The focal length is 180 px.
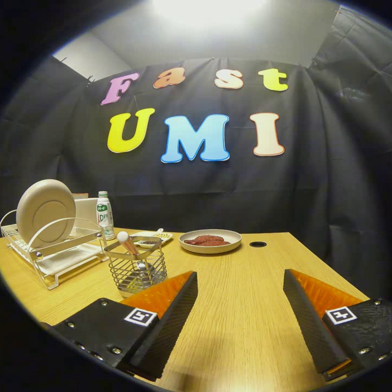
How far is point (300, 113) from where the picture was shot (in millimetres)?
789

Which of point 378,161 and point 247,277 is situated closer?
point 247,277

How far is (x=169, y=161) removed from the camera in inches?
35.62

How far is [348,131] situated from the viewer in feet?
1.85

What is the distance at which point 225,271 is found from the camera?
35.0 cm

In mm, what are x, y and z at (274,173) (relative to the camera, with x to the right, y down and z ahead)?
(383, -133, 815)

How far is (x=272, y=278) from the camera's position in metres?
0.29

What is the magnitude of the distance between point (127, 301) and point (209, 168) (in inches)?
32.23

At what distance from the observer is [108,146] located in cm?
97.7

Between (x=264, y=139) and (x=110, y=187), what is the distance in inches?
35.20

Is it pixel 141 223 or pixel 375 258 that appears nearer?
pixel 375 258

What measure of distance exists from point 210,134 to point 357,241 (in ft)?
3.07

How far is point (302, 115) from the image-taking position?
786 mm

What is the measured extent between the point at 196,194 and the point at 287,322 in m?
0.75

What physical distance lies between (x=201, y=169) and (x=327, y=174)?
0.65m

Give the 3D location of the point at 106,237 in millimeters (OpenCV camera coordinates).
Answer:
(-351, 167, 603)

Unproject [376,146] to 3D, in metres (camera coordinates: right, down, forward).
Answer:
(0.685, -0.249, 0.406)

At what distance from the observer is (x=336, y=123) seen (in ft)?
2.08

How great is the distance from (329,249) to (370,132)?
0.69 m

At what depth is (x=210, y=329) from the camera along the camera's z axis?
6.66 inches

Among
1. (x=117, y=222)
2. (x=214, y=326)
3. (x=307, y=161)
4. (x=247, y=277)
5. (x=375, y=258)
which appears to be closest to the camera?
(x=214, y=326)

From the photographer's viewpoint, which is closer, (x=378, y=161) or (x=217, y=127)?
(x=378, y=161)

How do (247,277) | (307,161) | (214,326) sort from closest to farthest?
(214,326) < (247,277) < (307,161)
